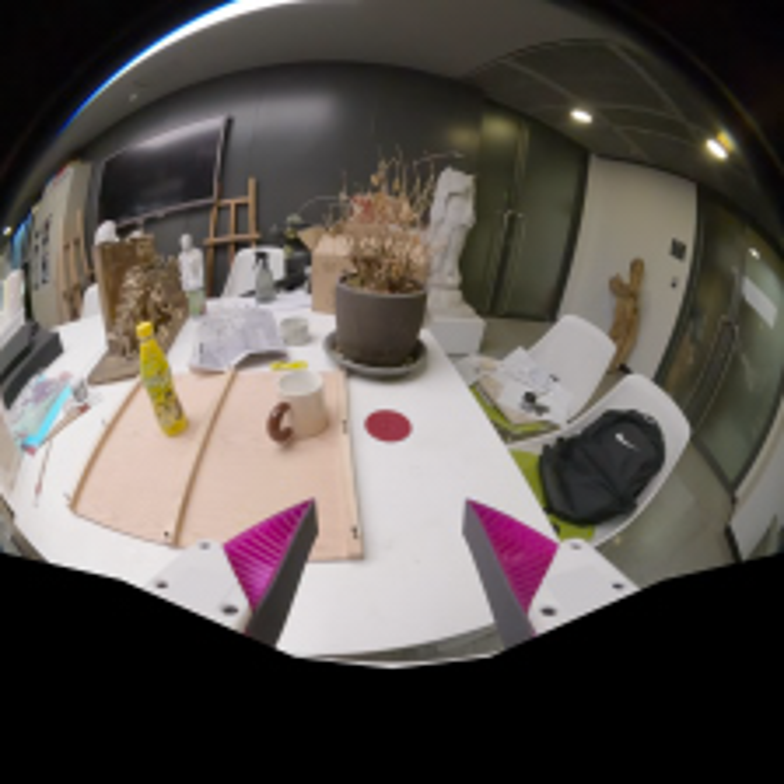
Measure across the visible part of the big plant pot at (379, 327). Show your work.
Real size ≈ 19.9 cm
Opposite edges: (336, 319), (419, 331)
Size in pixels = √((419 − 336)² + (331 − 319)²) = 84 px
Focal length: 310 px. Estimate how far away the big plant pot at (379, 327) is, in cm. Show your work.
Distance from the camera = focal length × real size ÷ size in pixels = 310 × 19.9 ÷ 84 = 73.4 cm
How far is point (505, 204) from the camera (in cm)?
268.7
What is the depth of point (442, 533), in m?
0.41
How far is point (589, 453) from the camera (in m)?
0.80
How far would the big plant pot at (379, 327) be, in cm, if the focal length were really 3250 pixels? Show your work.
Distance from the camera = focal length × real size ÷ size in pixels = 3250 × 19.9 ÷ 84 = 769.9 cm
